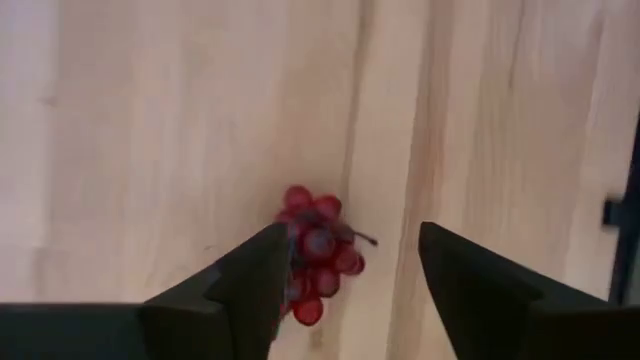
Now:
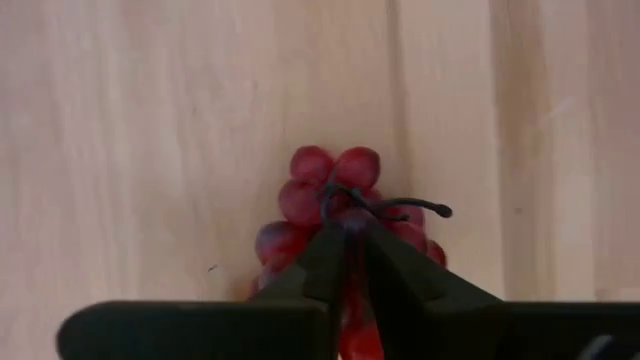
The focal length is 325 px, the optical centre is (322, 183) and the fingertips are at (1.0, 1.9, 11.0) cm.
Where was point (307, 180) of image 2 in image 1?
[295, 208]
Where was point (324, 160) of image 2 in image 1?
[307, 198]
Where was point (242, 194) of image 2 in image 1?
[238, 205]
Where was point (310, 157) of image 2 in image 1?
[299, 194]
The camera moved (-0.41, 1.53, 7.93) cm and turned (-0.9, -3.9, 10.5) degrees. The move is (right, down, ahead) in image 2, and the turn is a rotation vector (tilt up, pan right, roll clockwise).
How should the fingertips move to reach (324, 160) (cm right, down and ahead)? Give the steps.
In image 1: (307, 198)
Lens distortion: small
Corrected for the turn = (307, 198) rotated by (0.9, 3.9, -10.5) degrees = (332, 193)
Disparity in y = 193 - 160 = 33 px
Pixels from centre = 193 - 183 = 10 px
Depth = (focal length × move down - pixels from centre × move ahead) / disparity = (325 × 1.53 - 10 × 7.93) / 33 = (497.25 - 79.3) / 33 = 417.95 / 33 = 12.7 cm
Right of the camera = (x - centre x) × depth / focal length = (324 - 322) × 12.7 / 325 = 0.1 cm
Down from the camera = (y - centre y) × depth / focal length = (160 - 183) × 12.7 / 325 = -0.9 cm
From the fingertips = (right, down, depth) - fingertips = (0.1, -0.9, 12.7) - (1.0, 1.9, 11.0) = (-0.9, -2.8, 1.7) cm
Would the fingertips close on that exact spot? no
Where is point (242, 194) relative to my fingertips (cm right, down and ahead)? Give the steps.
In image 1: (238, 205)
Lens distortion: small
Corrected for the turn = (238, 205) rotated by (0.9, 3.9, -10.5) degrees = (266, 212)
Disparity in x = 266 - 242 = 24 px
Pixels from centre = 266 - 322 = -56 px
Depth = (focal length × move right - pixels from centre × move ahead) / disparity = (325 × (-0.41) - (-56) × 7.93) / 24 = (-133.25 - (-444.08)) / 24 = 310.83 / 24 = 13.0 cm
Right of the camera = (x - centre x) × depth / focal length = (242 - 322) × 13.0 / 325 = -3.2 cm
Down from the camera = (y - centre y) × depth / focal length = (194 - 183) × 13.0 / 325 = 0.4 cm
From the fingertips = (right, down, depth) - fingertips = (-3.2, 0.4, 13.0) - (1.0, 1.9, 11.0) = (-4.2, -1.5, 2.0) cm
Would the fingertips close on that exact spot? no
